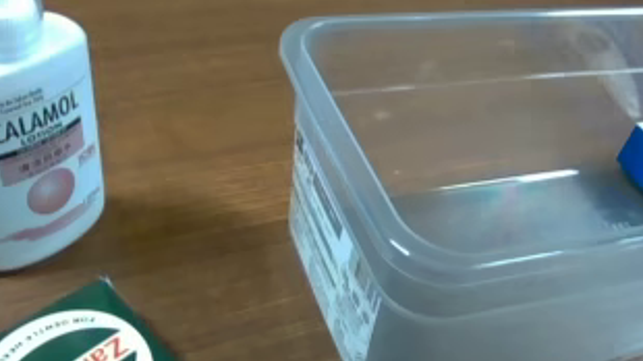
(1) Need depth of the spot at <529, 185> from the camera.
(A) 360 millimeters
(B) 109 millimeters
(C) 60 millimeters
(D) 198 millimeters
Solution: (A)
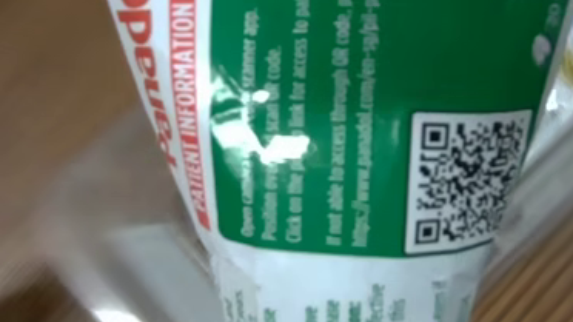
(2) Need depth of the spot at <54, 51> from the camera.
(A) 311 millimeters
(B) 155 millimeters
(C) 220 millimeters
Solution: (A)
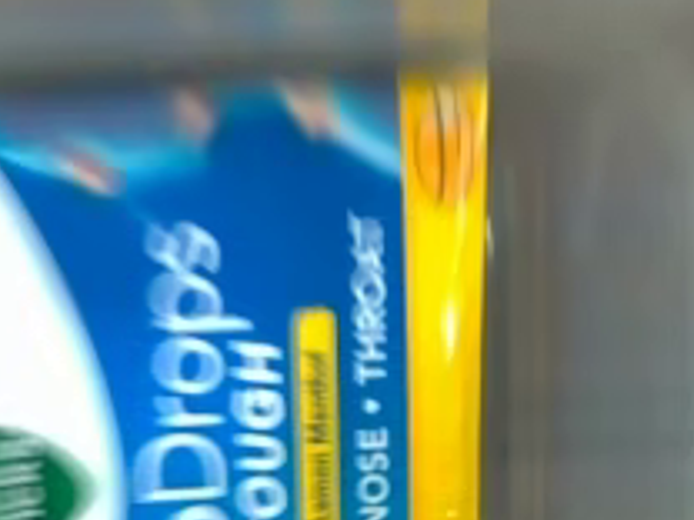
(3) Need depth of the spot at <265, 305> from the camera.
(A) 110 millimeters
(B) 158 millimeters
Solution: (B)
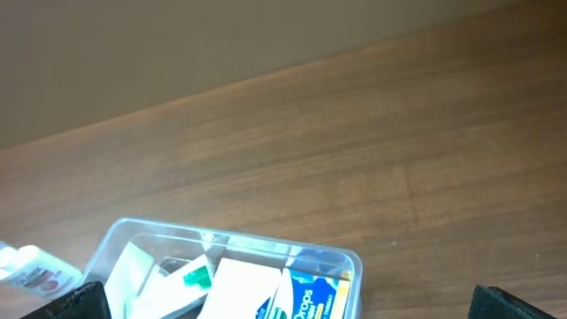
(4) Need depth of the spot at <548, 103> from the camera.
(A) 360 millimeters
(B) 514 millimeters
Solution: (B)
